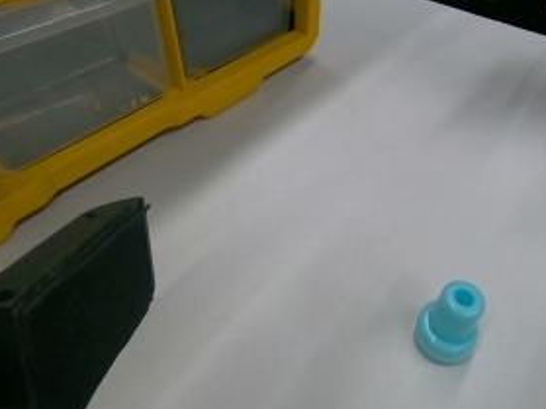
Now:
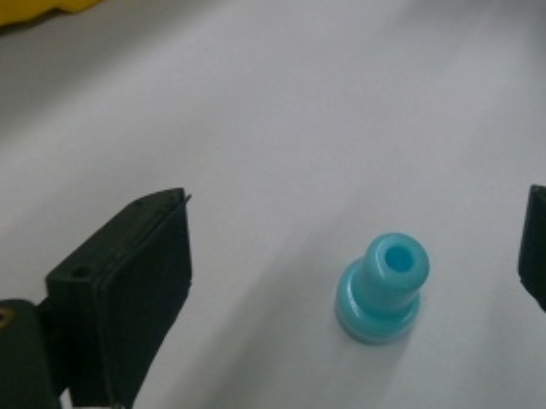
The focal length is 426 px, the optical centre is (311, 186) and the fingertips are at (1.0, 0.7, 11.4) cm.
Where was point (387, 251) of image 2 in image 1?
[456, 292]
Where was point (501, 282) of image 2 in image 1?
out of view
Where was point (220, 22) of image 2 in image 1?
[312, 124]
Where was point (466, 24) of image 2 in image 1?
[505, 122]
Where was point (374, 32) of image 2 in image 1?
[431, 130]
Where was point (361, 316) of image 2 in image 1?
[436, 340]
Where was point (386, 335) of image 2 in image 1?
[454, 356]
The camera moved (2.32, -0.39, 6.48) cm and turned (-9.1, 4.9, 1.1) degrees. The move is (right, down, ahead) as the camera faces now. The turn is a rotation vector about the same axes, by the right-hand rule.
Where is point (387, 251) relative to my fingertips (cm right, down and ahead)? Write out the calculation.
In image 1: (456, 292)
Lens distortion: small
With the camera's turn undone = (456, 292) rotated by (9.1, -4.9, -1.1) degrees = (415, 218)
Parallax in y = 218 - 251 = -33 px
Pixels from centre = 218 - 186 = 32 px
Depth = (focal length * move down - pixels from centre * move ahead) / parallax = (426 * (-0.39) - 32 * 6.48) / (-33) = (-166.14 - 207.36) / (-33) = -373.5 / (-33) = 11.3 cm
Right of the camera = (x - centre x) * depth / focal length = (387 - 311) * 11.3 / 426 = 2.0 cm
Down from the camera = (y - centre y) * depth / focal length = (251 - 186) * 11.3 / 426 = 1.7 cm
Offset = (right, down, depth) - fingertips = (2.0, 1.7, 11.3) - (1.0, 0.7, 11.4) = (1.0, 1.0, -0.1) cm
Between the fingers? yes
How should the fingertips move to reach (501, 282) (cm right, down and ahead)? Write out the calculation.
In image 1: out of view, so can't triangulate
Estimated depth ~ 15.3 cm
Right of the camera = (x - centre x) * depth / focal length = (501 - 311) * 15.3 / 426 = 6.8 cm
Down from the camera = (y - centre y) * depth / focal length = (282 - 186) * 15.3 / 426 = 3.4 cm
Offset = (right, down, depth) - fingertips = (6.8, 3.4, 15.3) - (1.0, 0.7, 11.4) = (5.8, 2.7, 3.9) cm
Between the fingers? no
